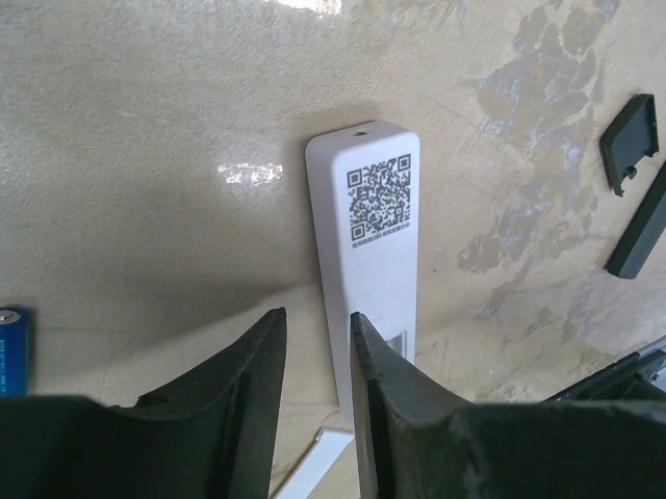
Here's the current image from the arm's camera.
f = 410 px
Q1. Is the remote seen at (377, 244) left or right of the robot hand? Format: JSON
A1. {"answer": "right"}

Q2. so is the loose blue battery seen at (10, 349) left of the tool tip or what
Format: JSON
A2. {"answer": true}

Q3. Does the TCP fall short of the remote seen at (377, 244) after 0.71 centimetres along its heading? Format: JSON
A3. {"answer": true}

